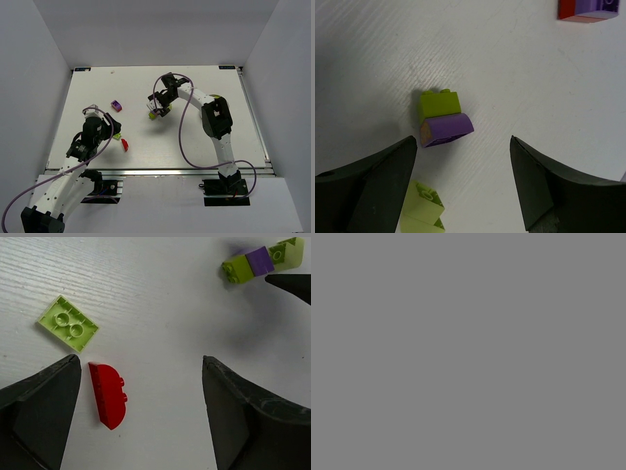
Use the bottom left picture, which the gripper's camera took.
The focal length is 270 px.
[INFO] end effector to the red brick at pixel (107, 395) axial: 0.034 m
